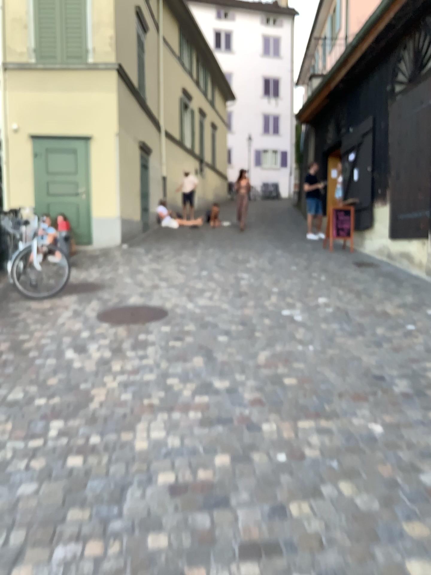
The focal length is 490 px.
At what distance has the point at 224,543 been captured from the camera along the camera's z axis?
185cm

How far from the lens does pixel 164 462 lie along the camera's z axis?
2.38 metres

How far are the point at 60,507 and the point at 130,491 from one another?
296mm

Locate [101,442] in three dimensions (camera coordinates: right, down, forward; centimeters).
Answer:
(-60, 86, 258)

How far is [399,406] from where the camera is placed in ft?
9.92

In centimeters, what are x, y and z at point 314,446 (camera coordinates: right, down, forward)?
(52, 87, 254)

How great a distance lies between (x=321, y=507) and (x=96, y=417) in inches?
55.3

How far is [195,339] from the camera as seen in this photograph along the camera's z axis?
438cm

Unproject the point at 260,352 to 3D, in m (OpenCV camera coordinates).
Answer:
(0.38, 0.59, 4.02)

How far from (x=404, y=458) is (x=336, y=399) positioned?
2.35ft

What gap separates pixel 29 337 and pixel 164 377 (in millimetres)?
1587

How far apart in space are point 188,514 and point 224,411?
964 millimetres

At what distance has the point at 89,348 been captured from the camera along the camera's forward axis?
410 centimetres

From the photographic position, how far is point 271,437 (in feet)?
8.60

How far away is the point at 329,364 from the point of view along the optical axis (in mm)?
3768

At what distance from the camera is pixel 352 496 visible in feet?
7.01

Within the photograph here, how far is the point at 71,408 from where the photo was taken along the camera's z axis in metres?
2.98
